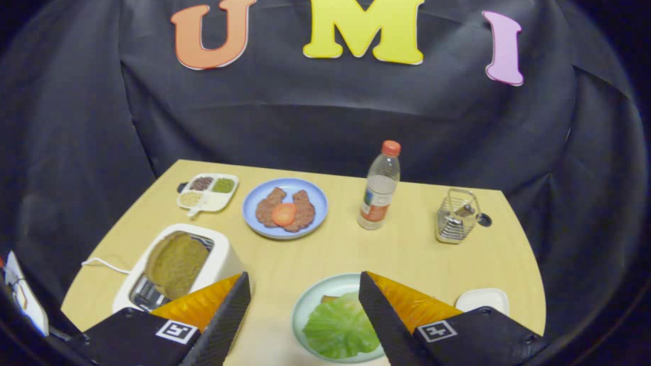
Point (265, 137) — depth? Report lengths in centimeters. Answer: 75.7cm
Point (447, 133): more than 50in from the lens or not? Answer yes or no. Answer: no
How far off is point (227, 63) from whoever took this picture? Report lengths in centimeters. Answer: 58.9cm
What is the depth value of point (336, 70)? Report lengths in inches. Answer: 23.7in
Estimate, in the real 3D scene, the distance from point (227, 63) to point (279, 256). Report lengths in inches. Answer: 26.2in
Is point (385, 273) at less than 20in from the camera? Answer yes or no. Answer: yes
